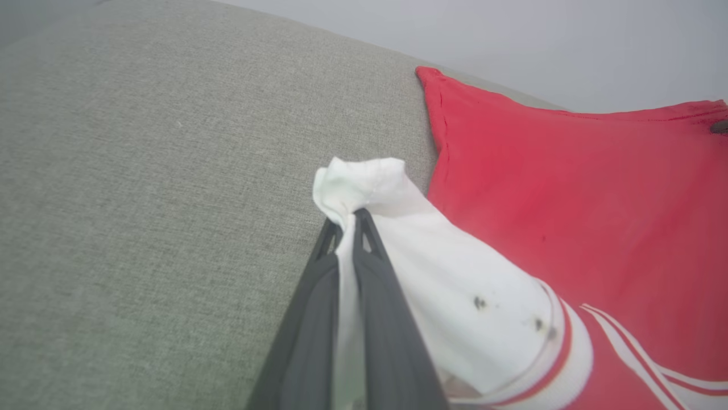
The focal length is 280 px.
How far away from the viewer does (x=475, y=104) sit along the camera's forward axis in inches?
10.91

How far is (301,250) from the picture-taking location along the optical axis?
151 mm

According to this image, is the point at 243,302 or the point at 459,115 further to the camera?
the point at 459,115

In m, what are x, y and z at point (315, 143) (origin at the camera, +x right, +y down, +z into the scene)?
(-0.034, -0.038, 0.204)

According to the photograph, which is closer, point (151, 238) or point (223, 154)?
point (151, 238)

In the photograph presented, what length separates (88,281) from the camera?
12.0 cm

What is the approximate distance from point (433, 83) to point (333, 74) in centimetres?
10.6

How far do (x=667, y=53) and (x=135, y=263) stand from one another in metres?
0.804

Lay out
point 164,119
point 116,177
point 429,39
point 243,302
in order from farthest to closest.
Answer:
point 429,39 → point 164,119 → point 116,177 → point 243,302

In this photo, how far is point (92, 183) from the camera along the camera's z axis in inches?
5.83

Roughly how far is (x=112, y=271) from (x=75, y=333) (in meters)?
0.027

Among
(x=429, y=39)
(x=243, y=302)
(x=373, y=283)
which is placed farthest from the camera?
(x=429, y=39)

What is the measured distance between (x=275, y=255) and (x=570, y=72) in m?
0.645

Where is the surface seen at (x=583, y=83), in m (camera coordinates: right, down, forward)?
(0.436, -0.220, 0.538)

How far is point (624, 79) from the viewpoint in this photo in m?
0.521

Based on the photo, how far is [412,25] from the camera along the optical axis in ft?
1.647

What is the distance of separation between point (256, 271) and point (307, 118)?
0.126m

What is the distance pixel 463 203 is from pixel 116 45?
1.040ft

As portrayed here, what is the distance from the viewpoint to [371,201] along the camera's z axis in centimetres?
9.9

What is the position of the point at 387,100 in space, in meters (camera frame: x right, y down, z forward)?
(0.024, -0.090, 0.266)

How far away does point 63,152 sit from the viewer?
6.11 inches

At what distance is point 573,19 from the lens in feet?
1.513

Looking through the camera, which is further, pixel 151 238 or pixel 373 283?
pixel 151 238
